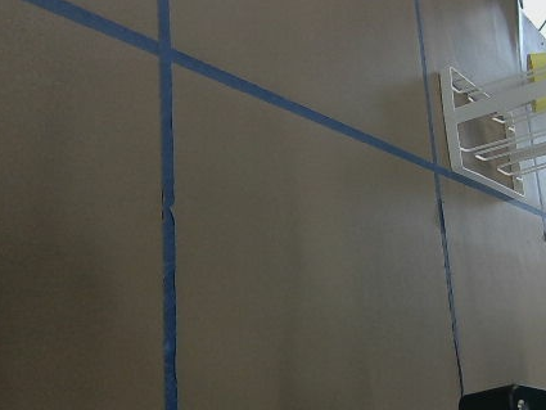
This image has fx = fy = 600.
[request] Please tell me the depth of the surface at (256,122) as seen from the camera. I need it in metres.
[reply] 0.444
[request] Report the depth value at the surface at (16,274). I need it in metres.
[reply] 0.281
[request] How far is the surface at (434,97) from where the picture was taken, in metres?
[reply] 0.720
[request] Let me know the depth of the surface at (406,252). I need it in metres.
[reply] 0.588
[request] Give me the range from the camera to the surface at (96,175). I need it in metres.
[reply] 0.328
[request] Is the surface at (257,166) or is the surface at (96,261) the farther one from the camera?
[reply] surface at (257,166)
